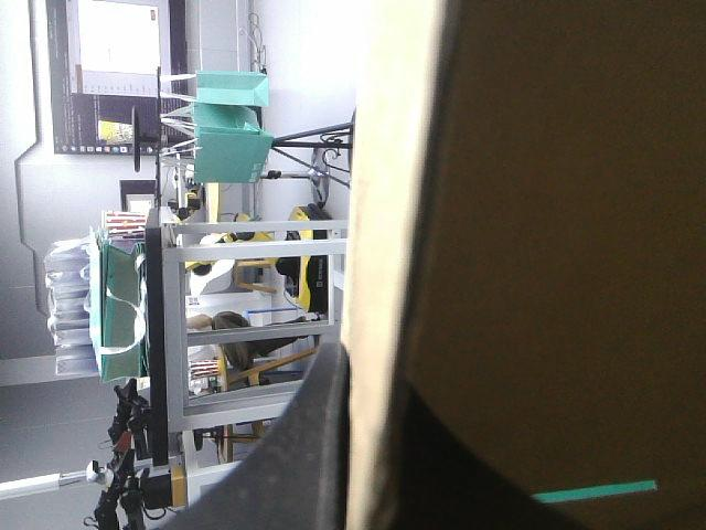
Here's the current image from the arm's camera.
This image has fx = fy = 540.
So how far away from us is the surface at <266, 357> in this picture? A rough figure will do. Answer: 4.3 m.
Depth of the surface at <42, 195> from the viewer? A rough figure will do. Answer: That's 4.9 m.
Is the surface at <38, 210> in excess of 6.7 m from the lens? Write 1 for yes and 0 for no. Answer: 0
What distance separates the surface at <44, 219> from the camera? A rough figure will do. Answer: 4.9 m or so.
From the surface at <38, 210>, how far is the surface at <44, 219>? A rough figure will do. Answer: Straight line: 0.1 m.
